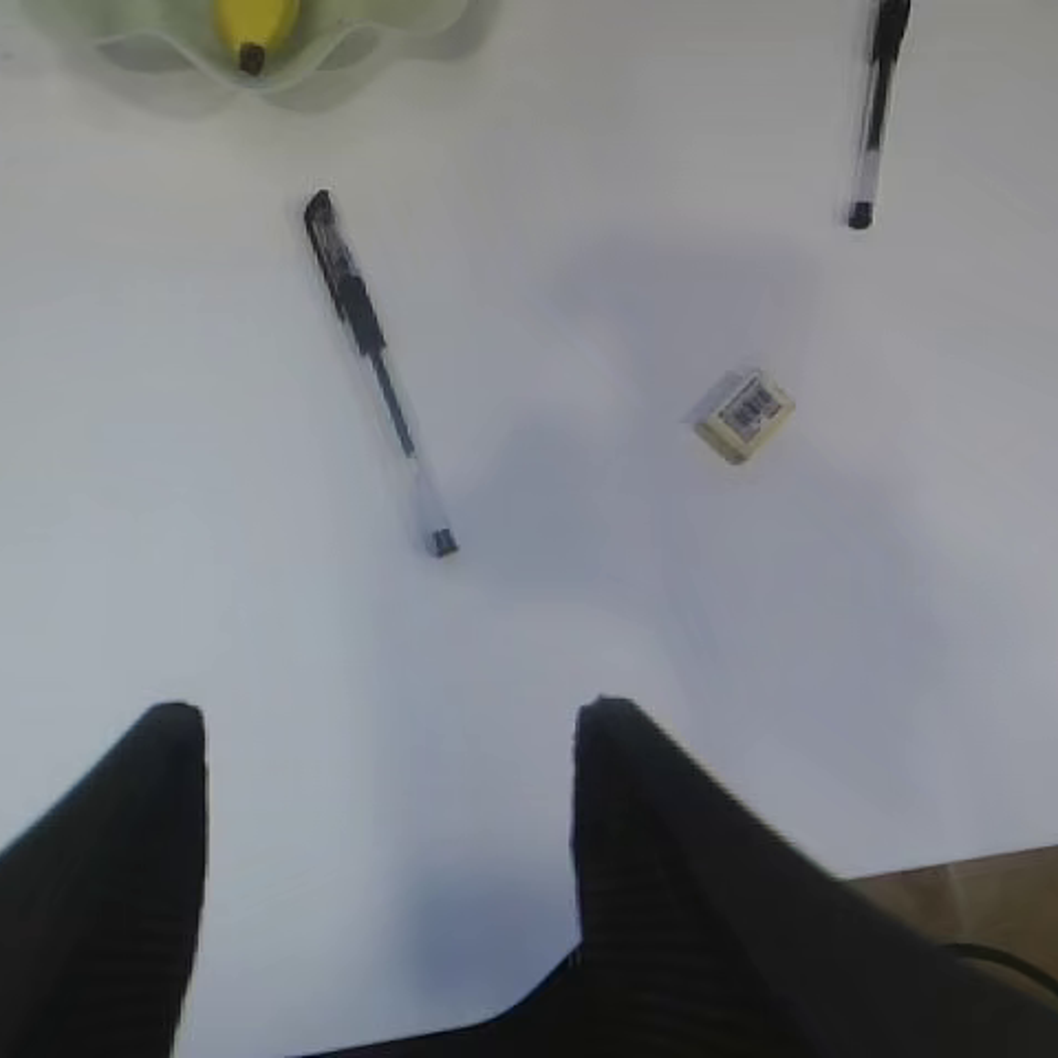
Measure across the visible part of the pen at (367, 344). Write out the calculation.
Real size ≈ 15.0 cm
Edge pixels: (314, 197), (445, 557)
Apparent size = √((445 − 314)² + (557 − 197)²) = 383 px
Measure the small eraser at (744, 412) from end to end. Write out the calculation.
Real size ≈ 3.5 cm
Edge pixels: (714, 446), (772, 382)
Apparent size = √((772 − 714)² + (446 − 382)²) = 86 px
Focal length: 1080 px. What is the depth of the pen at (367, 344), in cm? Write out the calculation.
Distance from the camera = focal length × real size ÷ apparent size = 1080 × 15.0 ÷ 383 = 42.3 cm
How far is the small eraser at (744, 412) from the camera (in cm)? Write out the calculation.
Distance from the camera = focal length × real size ÷ apparent size = 1080 × 3.5 ÷ 86 = 44.0 cm
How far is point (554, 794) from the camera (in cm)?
38.6
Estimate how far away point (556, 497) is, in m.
0.413
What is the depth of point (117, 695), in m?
0.376
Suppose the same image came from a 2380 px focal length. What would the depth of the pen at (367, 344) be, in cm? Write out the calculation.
Distance from the camera = focal length × real size ÷ apparent size = 2380 × 15.0 ÷ 383 = 93.2 cm
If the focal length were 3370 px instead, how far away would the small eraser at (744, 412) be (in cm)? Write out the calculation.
Distance from the camera = focal length × real size ÷ apparent size = 3370 × 3.5 ÷ 86 = 137.2 cm
